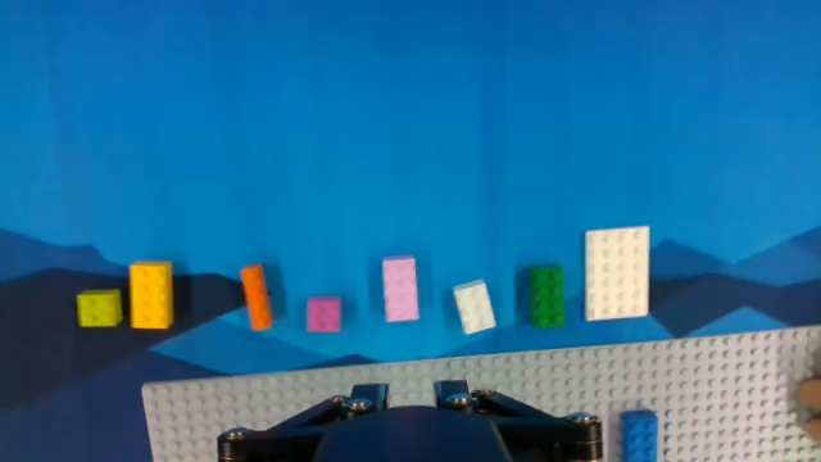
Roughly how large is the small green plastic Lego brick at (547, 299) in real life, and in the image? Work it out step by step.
True size ≈ 3.2 cm
Edges: (545, 265), (549, 326)
Size in pixels = sqrt((549 - 545)^2 + (326 - 265)^2) = 61 px
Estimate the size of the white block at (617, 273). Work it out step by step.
True size ≈ 4.8 cm
Edges: (617, 229), (617, 318)
Size in pixels = 318 - 229 = 89 px
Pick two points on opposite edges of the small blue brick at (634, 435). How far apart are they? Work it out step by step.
True size ≈ 1.8 cm
Edges: (622, 435), (657, 435)
Size in pixels = 657 - 622 = 35 px
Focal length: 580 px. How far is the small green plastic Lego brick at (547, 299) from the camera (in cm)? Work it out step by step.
Depth = focal length * true size / size in pixels = 580 * 3.2 / 61 = 30.4 cm
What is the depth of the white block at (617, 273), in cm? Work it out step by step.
Depth = focal length * true size / size in pixels = 580 * 4.8 / 89 = 31.3 cm
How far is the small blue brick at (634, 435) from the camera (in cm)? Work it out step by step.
Depth = focal length * true size / size in pixels = 580 * 1.8 / 35 = 29.8 cm
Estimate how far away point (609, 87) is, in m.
0.287
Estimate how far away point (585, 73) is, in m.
0.285
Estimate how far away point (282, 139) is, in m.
0.278
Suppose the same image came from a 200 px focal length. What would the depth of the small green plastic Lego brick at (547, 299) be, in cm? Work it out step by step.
Depth = focal length * true size / size in pixels = 200 * 3.2 / 61 = 10.5 cm
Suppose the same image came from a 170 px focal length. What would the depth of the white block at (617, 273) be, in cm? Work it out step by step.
Depth = focal length * true size / size in pixels = 170 * 4.8 / 89 = 9.2 cm
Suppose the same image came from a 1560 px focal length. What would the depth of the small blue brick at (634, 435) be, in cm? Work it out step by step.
Depth = focal length * true size / size in pixels = 1560 * 1.8 / 35 = 80.2 cm
